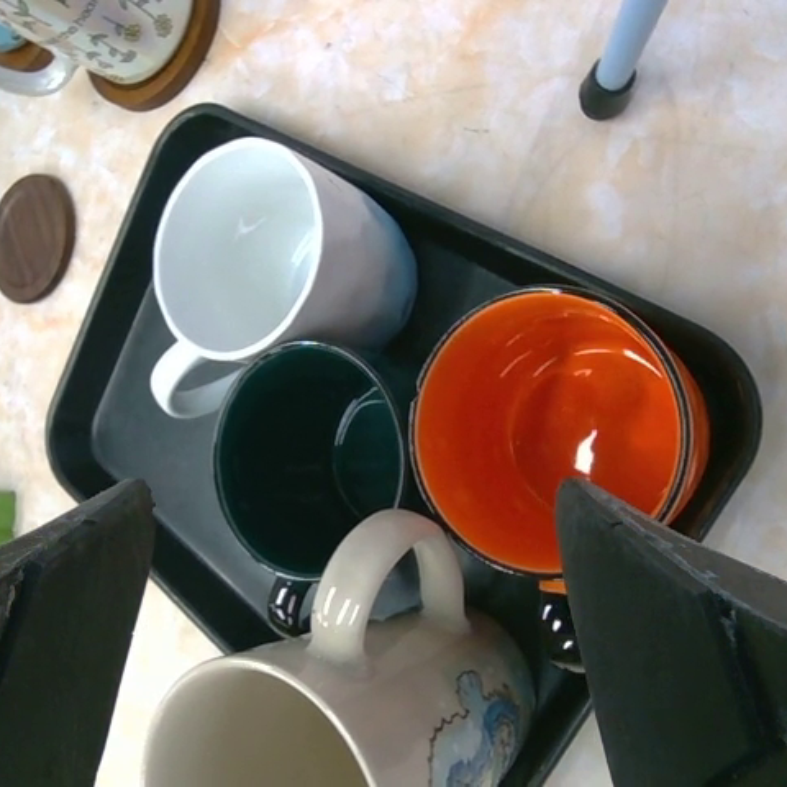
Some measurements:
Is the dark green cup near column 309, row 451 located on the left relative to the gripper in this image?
yes
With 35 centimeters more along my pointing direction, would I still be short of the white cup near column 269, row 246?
no
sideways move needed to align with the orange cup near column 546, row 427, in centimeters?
right: 7.6
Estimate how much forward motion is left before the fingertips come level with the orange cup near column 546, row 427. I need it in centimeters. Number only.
10.0
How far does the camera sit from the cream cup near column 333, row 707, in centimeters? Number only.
18.7
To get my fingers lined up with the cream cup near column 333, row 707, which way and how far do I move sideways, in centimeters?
left: 0.7
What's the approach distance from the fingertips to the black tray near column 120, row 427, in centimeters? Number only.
18.8
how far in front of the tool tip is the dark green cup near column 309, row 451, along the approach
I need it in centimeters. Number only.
10.4
